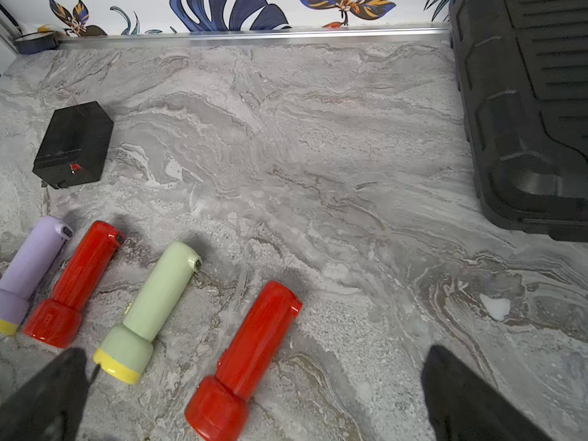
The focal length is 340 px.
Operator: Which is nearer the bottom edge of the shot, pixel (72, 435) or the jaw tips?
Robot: Pixel (72, 435) is closer to the bottom edge than the jaw tips.
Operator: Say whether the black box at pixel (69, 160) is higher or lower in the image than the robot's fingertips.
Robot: In the image, the black box at pixel (69, 160) appears higher than the robot's fingertips.
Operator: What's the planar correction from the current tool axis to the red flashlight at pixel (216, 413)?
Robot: To center the red flashlight at pixel (216, 413) on the tool axis, the gripper moves 32 millimeters to the left and 176 millimeters down.
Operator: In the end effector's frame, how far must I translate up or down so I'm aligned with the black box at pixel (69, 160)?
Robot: The up/down offset of the black box at pixel (69, 160) from the tool axis, in the tool frame, is 93 millimeters down.
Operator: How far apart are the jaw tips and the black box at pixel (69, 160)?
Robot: The Euclidean distance from the gripper fingertips to the black box at pixel (69, 160) is 418 millimeters.
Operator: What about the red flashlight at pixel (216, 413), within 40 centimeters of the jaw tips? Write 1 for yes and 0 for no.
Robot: 1
